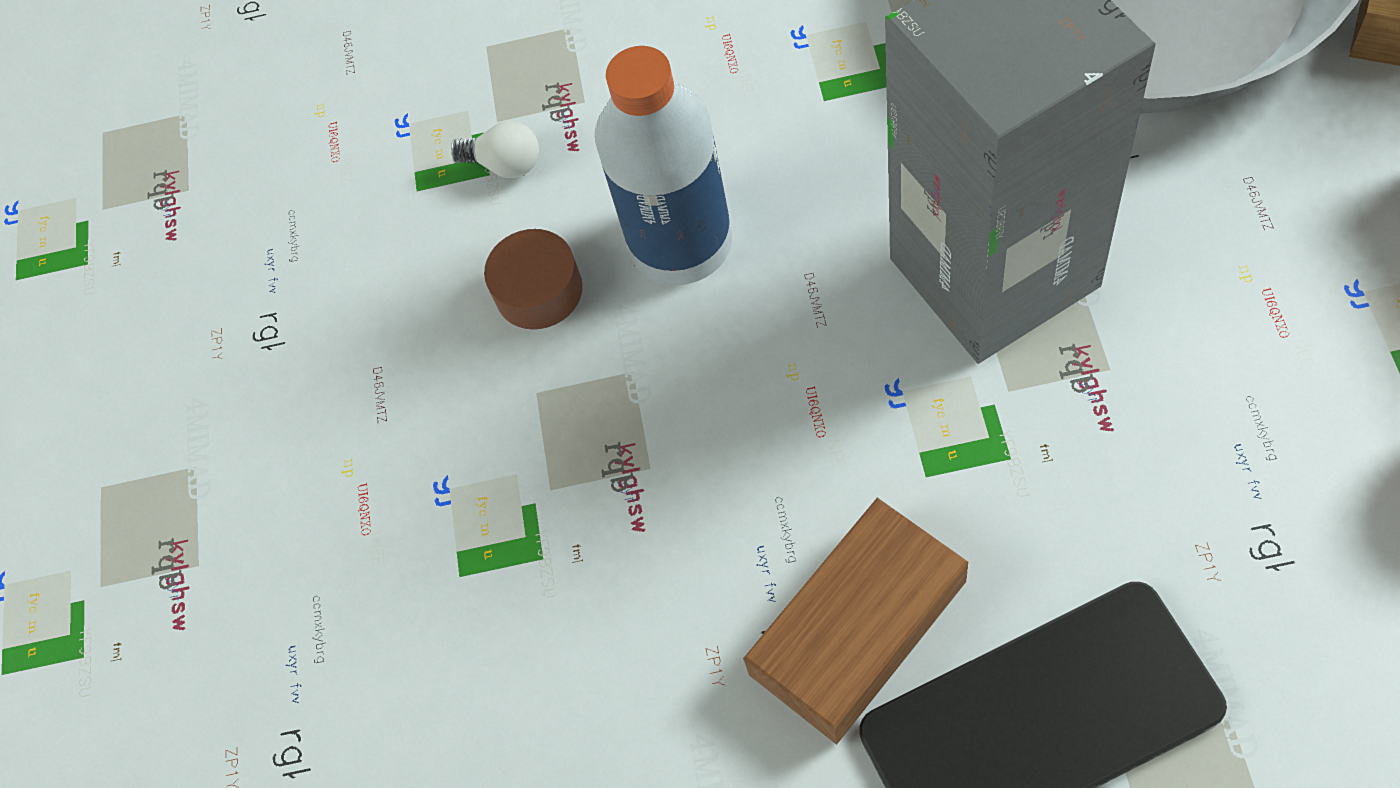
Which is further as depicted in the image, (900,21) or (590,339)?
(590,339)

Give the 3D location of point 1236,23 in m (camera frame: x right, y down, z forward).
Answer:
(0.294, -0.203, 0.834)

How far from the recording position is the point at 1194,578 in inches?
27.74

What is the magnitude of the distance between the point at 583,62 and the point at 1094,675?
0.449 metres

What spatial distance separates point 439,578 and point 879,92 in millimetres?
359

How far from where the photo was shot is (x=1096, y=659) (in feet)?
2.248

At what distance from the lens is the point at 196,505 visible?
2.577 ft

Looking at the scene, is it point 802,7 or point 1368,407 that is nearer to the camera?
point 1368,407

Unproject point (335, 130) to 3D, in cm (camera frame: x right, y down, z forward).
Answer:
(-21.2, -15.3, 88.3)

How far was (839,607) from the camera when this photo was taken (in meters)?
0.687

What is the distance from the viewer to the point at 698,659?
71.6 cm

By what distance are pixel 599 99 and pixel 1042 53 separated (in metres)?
0.327

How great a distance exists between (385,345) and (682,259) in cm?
16.8

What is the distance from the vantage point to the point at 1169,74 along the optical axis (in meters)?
0.825

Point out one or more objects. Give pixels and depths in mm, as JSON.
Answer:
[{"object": "block", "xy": [856, 619], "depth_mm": 684}, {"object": "cap", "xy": [533, 278], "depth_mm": 793}]

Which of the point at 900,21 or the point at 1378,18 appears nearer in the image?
the point at 900,21

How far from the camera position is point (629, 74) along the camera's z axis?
2.273ft

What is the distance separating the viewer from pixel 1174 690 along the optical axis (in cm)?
67.5
